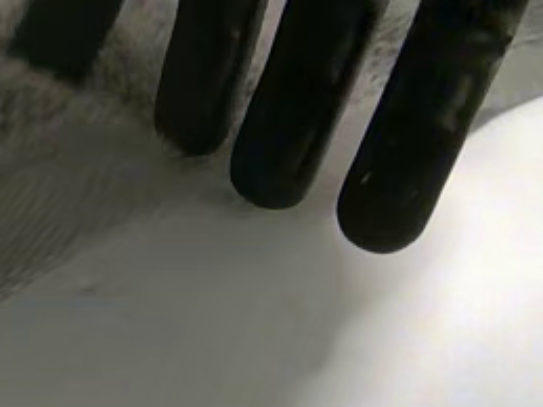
**What is the depth value of pixel x=298, y=256?
[A] 114 mm
[B] 161 mm**
[B]

**distance camera pixel x=40, y=355
[A] 249 mm
[B] 116 mm**
[B]

**What distance separates pixel x=68, y=397 from the camera?
[A] 186 mm
[B] 69 mm
[C] 114 mm**
[C]

**How far is pixel x=156, y=217 from me, looking through this camera?
[A] 88 mm
[B] 243 mm
[C] 146 mm**
[C]

**whats closer to the camera pixel x=124, y=301 or pixel x=294, y=256
[A] pixel x=294, y=256
[B] pixel x=124, y=301**
[B]

**From where this photo was taken, how far away is pixel x=19, y=303?
[A] 82 mm
[B] 57 mm
[C] 119 mm
[D] 39 mm**
[C]

